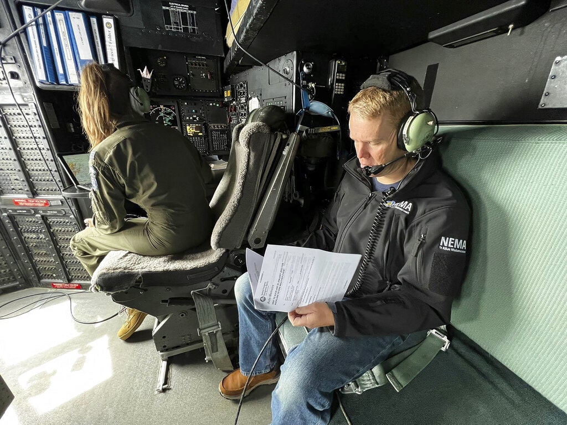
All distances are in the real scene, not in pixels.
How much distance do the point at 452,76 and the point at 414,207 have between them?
71 cm

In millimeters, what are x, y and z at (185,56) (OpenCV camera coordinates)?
(-860, -1364, 2111)

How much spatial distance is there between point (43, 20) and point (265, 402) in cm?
254

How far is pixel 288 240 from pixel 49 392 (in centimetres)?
141

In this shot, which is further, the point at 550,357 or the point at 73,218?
the point at 73,218

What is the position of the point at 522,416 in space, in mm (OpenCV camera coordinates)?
(614, 526, 620)

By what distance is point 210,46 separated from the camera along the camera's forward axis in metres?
2.07

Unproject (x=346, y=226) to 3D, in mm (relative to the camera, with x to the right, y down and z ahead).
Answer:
(238, 51, 914)

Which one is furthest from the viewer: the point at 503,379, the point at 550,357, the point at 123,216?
the point at 123,216

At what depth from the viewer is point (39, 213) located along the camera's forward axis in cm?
177

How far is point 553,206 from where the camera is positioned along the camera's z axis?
584 mm

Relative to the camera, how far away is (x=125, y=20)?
1.77m

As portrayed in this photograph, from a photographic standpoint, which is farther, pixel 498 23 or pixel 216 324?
pixel 216 324

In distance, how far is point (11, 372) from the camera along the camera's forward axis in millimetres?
1315

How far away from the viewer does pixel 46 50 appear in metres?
1.53

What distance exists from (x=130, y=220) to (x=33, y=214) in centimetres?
103

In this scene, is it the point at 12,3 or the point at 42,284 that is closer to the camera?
the point at 12,3

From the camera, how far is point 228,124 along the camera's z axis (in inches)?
94.7

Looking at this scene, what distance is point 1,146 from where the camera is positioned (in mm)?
1621

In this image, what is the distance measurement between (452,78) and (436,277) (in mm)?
882

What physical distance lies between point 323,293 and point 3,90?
90.3 inches

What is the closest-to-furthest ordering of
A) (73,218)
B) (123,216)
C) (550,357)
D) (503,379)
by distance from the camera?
(550,357) < (503,379) < (123,216) < (73,218)

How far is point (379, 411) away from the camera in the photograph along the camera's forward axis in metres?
0.65
